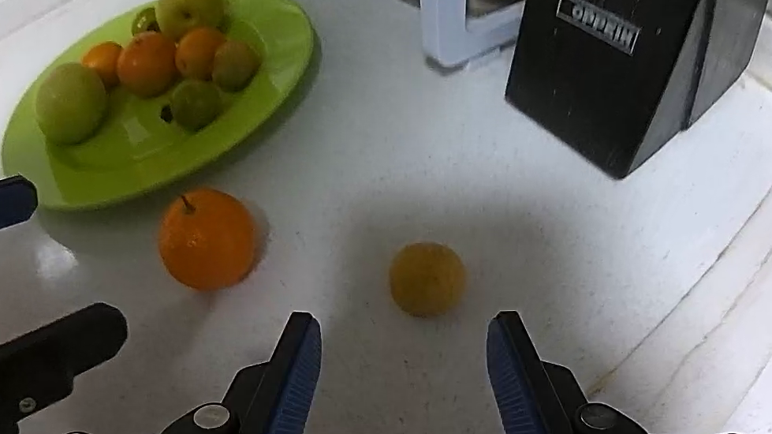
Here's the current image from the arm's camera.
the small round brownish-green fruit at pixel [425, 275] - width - 0.027 m.
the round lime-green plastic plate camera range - 0.241 m.
